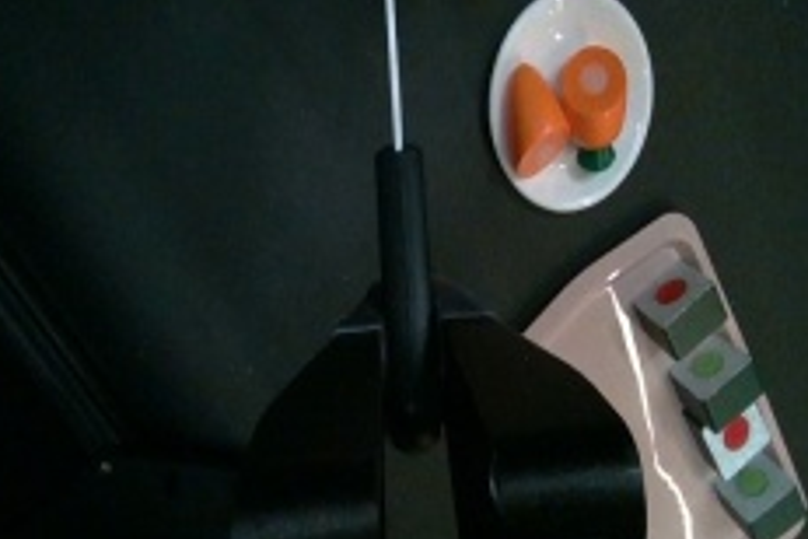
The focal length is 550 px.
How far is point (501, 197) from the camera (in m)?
0.33
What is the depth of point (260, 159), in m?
0.32
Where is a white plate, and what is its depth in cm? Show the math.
Position in the image: (561, 22)
Edges: (491, 99), (652, 99)
Apparent size = 652 − 491 = 161 px
Actual size ≈ 9.5 cm
Depth = focal length × actual size / apparent size = 550 × 9.5 / 161 = 32.5 cm
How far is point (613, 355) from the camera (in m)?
0.35
